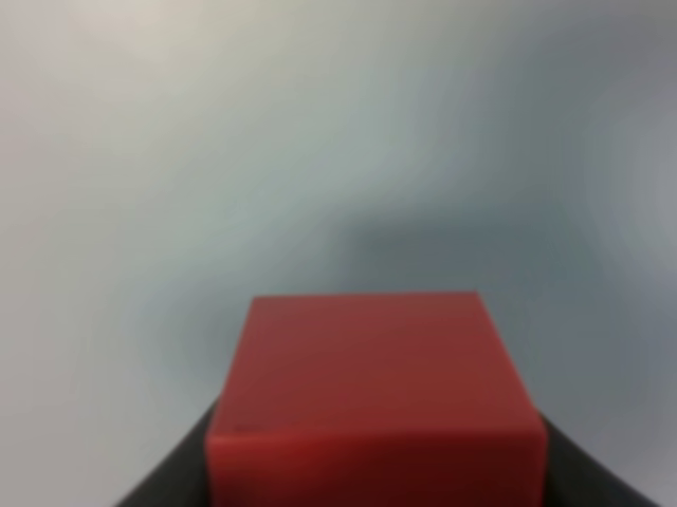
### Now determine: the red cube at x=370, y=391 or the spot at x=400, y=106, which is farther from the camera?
The spot at x=400, y=106.

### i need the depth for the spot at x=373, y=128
About 157 millimeters.

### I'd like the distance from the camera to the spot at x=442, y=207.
About 165 millimeters.

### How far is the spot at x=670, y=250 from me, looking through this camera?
About 172 millimeters.

